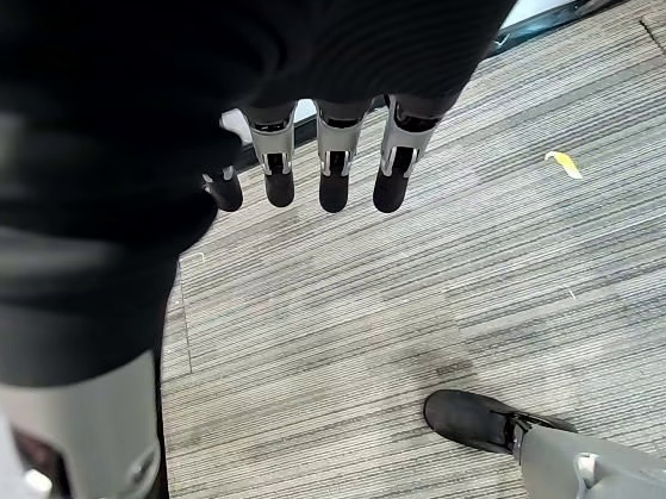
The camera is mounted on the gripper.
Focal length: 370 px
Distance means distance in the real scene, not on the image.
For the log: distance between point (203, 266) and point (543, 239)? 59.8 cm
What's the distance to point (221, 139) from the camera position? 6.5 cm
Tell me the distance from the viewpoint to point (255, 288). 69.5 cm
how far away is point (543, 239) from the camera in this shot 60.4 cm
Camera distance of point (186, 238)? 6.6 cm
need distance point (255, 288) to point (330, 316) 15.4 cm
